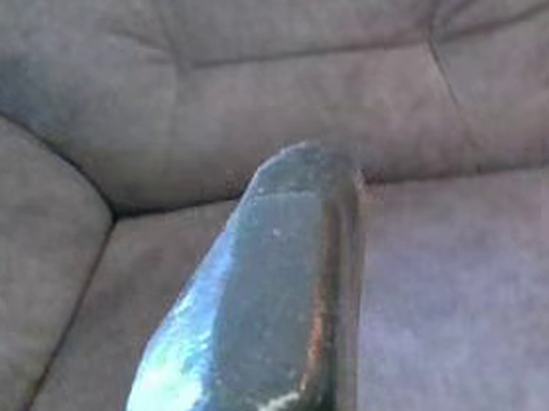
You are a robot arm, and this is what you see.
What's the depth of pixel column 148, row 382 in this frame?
Looks like 6.4 centimetres.
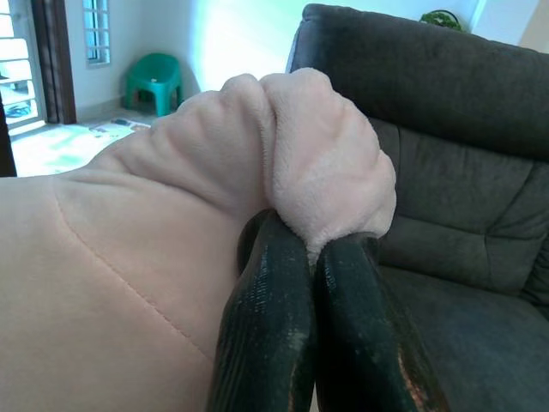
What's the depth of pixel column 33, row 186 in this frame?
Looks like 10.6 centimetres.
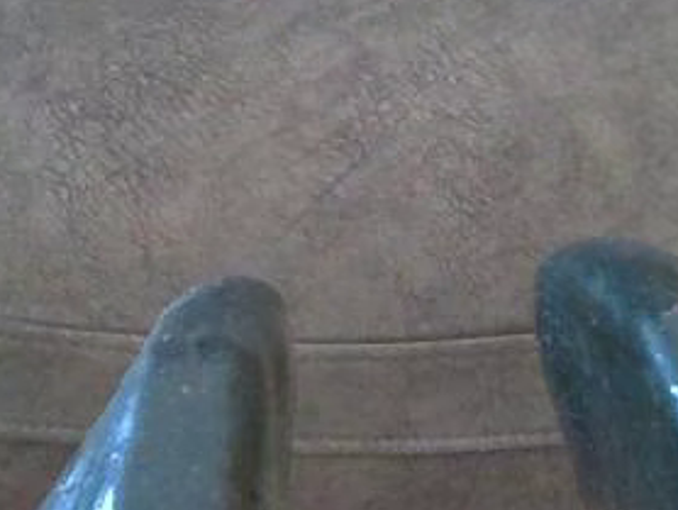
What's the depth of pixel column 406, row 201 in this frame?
Looks like 31.0 centimetres.
